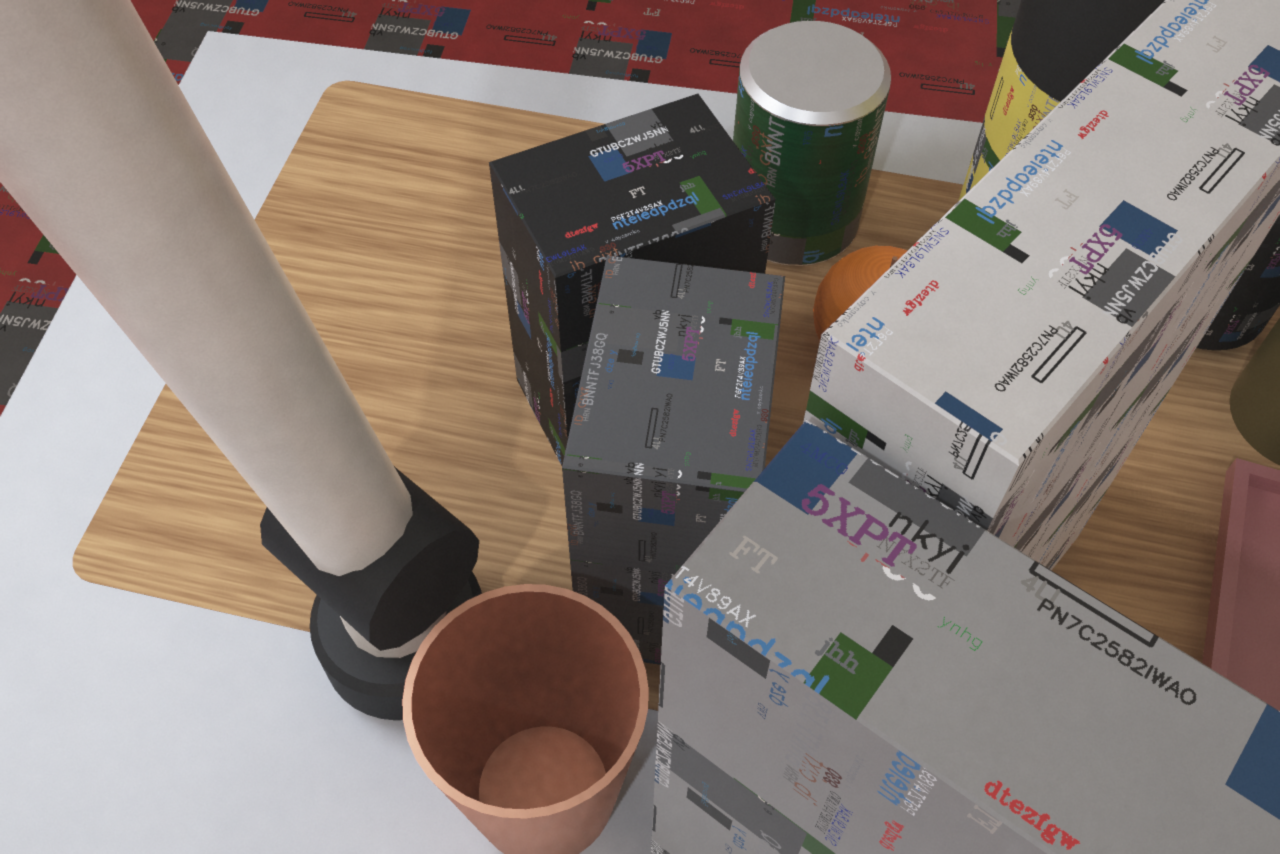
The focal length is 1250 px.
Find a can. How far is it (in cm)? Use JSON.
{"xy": [811, 132], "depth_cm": 59.9}
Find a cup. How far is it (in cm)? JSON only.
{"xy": [528, 715], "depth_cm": 52.8}
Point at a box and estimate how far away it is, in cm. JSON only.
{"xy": [1069, 282], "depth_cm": 29.0}
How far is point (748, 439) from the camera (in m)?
0.43
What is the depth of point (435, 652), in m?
0.45
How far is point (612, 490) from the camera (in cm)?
43.5
